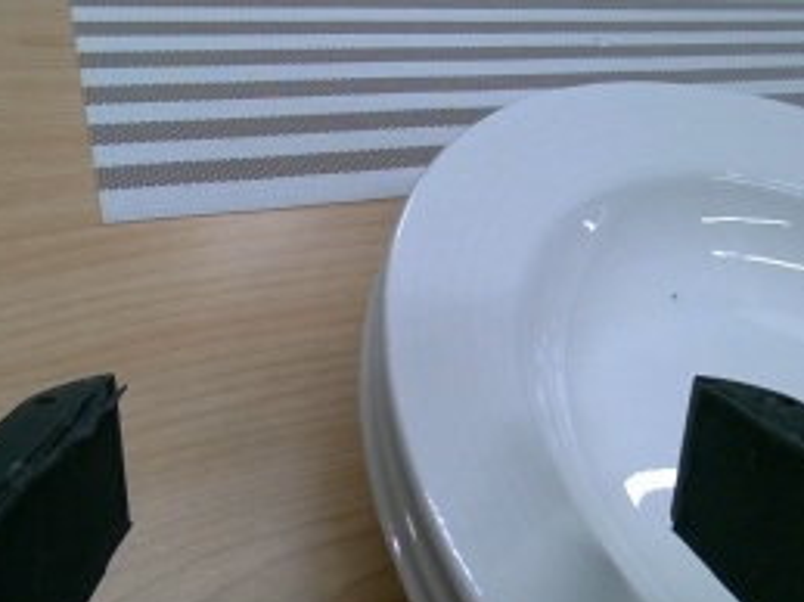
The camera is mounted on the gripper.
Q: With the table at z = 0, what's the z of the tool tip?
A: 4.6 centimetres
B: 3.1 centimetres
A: A: 4.6 centimetres
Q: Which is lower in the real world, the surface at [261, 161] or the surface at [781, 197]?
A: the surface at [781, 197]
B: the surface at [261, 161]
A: B: the surface at [261, 161]
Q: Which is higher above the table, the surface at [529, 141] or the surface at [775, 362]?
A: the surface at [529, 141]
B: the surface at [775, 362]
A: A: the surface at [529, 141]
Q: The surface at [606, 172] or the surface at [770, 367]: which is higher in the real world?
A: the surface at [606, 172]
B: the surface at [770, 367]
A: A: the surface at [606, 172]
